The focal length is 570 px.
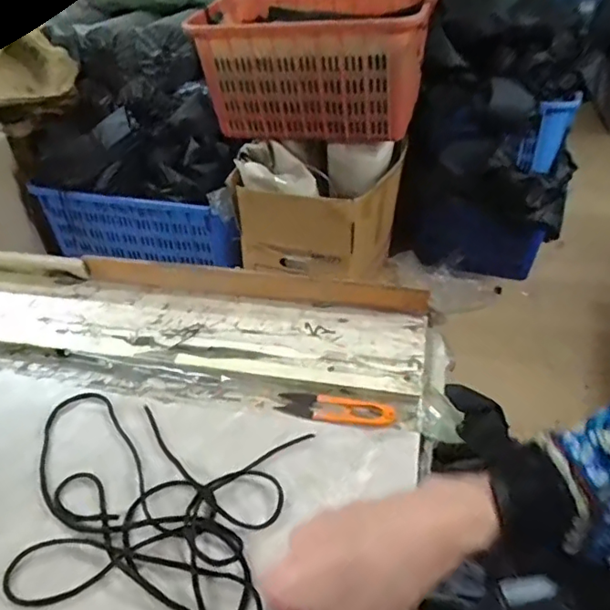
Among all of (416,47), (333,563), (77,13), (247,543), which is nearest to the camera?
(333,563)

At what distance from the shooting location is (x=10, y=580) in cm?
38.7

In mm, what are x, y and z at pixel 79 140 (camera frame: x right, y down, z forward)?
(-644, -469, 1639)

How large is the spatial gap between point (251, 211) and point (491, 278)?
0.795 metres

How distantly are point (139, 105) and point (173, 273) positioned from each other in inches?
52.40

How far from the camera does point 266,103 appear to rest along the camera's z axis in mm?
1407

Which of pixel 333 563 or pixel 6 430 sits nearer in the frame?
pixel 333 563

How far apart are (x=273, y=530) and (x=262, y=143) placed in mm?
1226

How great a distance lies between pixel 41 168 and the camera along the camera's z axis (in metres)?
1.687

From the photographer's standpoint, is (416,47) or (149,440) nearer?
(149,440)

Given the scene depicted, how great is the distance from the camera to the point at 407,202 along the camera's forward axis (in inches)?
68.21

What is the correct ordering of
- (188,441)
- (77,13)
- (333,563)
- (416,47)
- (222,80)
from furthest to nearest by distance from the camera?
(77,13)
(222,80)
(416,47)
(188,441)
(333,563)

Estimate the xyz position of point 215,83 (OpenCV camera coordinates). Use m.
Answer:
(-0.223, -0.554, 1.427)

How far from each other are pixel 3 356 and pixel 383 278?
1.249 meters

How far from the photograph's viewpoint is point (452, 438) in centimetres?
48.7

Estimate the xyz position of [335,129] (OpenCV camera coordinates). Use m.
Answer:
(0.075, -0.435, 1.416)

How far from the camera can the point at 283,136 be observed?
146.0 centimetres

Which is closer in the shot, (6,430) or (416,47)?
(6,430)

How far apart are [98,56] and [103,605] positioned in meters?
1.802

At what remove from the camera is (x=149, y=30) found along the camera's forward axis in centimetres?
174.3

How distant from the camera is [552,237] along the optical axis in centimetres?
166.4

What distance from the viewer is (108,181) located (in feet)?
5.325

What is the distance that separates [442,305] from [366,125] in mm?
656
